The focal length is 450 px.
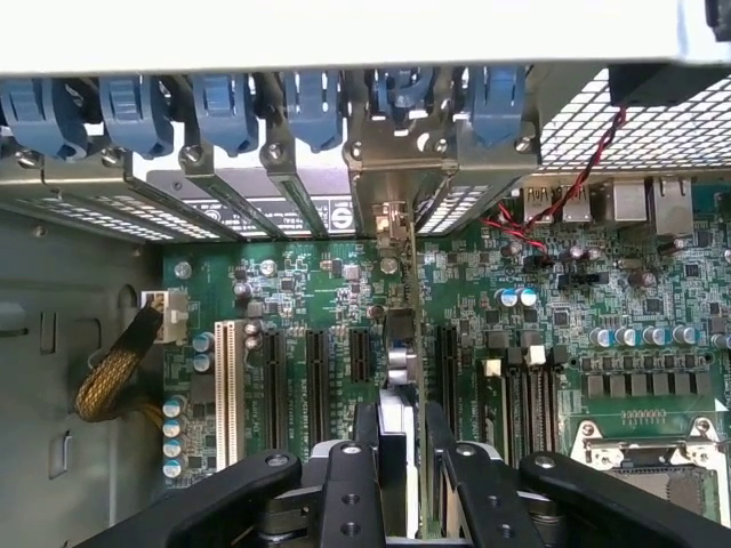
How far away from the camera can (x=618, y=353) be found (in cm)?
21.6

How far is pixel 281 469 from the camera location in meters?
0.10

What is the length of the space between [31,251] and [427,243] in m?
0.16

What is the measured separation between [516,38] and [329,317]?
16.4cm

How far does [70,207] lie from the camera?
0.13 metres

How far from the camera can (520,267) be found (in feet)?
0.72

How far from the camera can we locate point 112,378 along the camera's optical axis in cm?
15.0

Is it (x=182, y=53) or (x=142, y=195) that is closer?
(x=182, y=53)

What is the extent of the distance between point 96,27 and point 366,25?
42 mm

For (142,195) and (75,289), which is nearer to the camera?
(142,195)

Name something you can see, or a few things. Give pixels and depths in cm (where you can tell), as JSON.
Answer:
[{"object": "gpu", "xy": [402, 343]}, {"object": "motherboard", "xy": [548, 308], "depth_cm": 21.8}]

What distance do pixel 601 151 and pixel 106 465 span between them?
20.8cm

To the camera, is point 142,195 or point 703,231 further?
point 703,231

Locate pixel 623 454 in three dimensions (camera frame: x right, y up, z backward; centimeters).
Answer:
(12.2, -8.3, -21.0)

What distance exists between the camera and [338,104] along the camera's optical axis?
0.10m

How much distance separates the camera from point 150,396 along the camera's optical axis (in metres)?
0.21

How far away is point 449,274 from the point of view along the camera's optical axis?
8.61 inches

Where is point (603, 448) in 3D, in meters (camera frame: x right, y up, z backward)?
(0.113, -0.080, -0.210)
